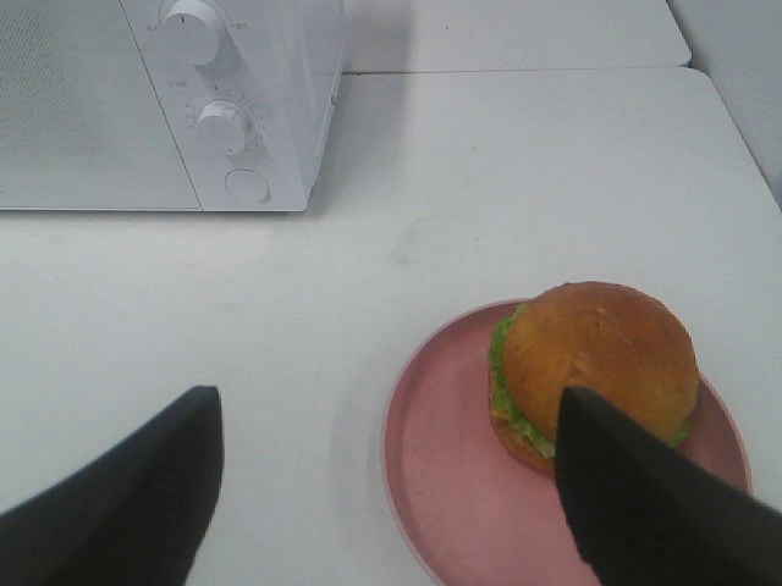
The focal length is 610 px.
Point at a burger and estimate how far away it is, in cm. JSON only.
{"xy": [595, 366], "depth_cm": 32.0}
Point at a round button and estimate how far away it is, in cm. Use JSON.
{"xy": [247, 184], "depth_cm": 50.5}
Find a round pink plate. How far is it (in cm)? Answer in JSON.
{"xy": [452, 490], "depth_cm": 36.9}
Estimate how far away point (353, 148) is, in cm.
60.5
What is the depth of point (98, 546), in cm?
6.9
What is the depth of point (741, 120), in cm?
59.2
